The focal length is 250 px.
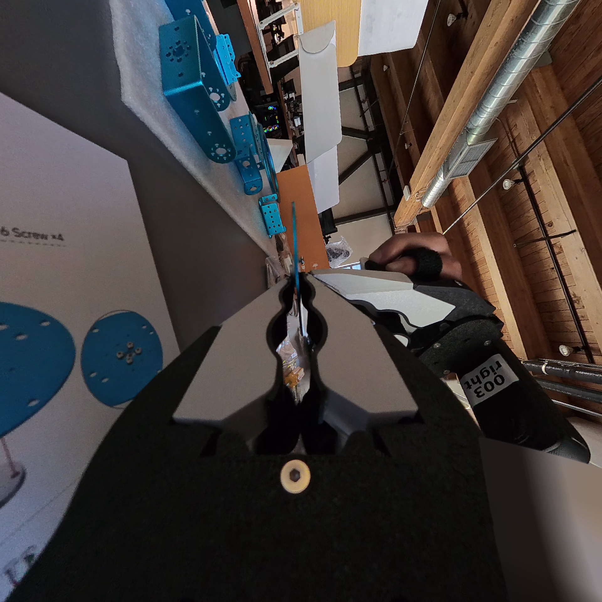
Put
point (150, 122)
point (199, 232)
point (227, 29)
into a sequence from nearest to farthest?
point (150, 122)
point (199, 232)
point (227, 29)

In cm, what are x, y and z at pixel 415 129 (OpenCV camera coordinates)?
(222.3, -333.0, 490.0)

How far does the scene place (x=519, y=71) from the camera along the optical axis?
2242 mm

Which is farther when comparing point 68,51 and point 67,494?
point 68,51

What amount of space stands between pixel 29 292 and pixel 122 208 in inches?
2.14

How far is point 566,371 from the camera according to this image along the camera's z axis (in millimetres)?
2439

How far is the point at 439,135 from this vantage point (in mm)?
3539

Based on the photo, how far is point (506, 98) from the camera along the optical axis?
2519mm

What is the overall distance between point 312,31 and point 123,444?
78.6 cm

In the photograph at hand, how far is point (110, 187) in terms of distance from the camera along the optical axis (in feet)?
0.34

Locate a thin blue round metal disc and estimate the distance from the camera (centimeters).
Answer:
[294,228], 14.6 centimeters

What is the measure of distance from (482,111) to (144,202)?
12.493 ft

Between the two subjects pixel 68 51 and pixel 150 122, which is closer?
pixel 68 51

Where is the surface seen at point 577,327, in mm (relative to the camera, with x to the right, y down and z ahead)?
(3000, 284, 2742)

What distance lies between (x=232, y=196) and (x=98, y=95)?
0.465ft

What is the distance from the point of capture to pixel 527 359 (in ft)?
10.72

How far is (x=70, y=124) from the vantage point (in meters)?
0.09

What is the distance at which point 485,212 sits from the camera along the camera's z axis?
141.22 inches

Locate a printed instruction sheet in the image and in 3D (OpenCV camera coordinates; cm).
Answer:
(65, 277), at (-7.3, -0.7, 7.9)
